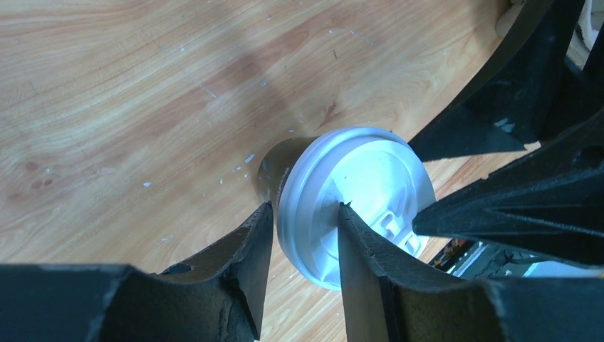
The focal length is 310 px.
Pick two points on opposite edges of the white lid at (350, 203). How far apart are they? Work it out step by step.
Physical size ≈ 8.4 cm
Opposite edges: (278, 234), (426, 171)
Size in pixels = √((426 - 278)² + (234 - 171)²) = 161 px
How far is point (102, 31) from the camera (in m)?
0.174
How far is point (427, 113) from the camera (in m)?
0.297
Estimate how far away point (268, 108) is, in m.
0.226
